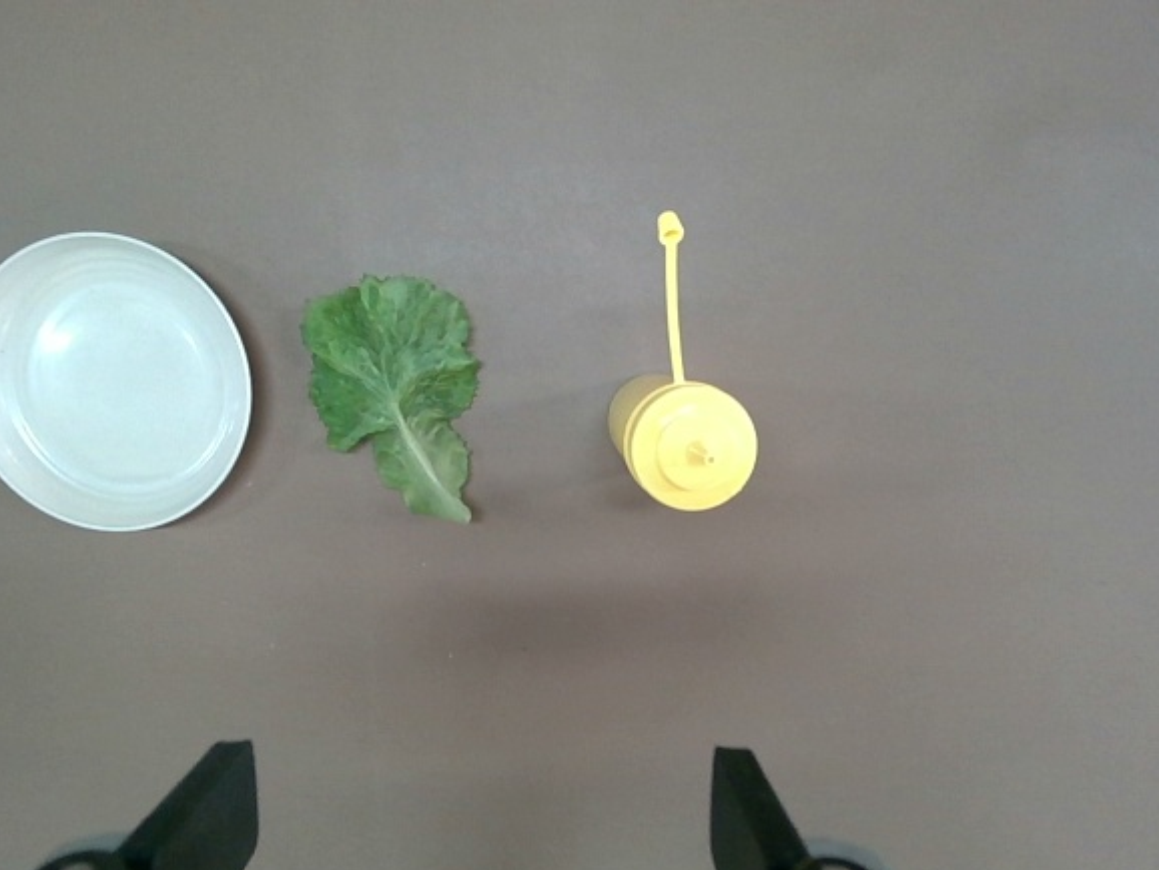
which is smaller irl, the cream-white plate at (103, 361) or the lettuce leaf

The lettuce leaf.

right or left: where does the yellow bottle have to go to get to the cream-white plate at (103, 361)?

Left.

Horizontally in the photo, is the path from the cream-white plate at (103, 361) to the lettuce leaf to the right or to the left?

Right.

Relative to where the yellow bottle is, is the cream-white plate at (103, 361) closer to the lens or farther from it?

Farther.

